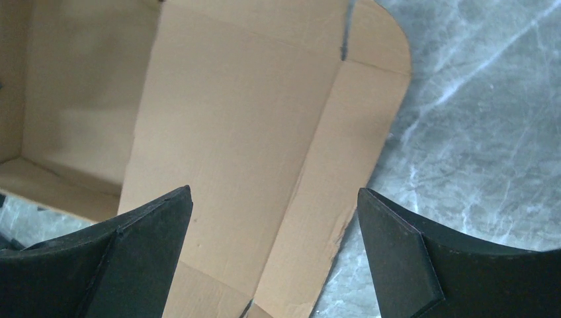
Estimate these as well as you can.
Check: the box at pixel 172,94 lies to the left of the end effector?
A. No
B. Yes
=> B
Looking down the gripper's axis, how far ahead of the tips is the box at pixel 172,94?
A. 3.1 cm
B. 13.9 cm
C. 8.5 cm
D. 5.2 cm
=> B
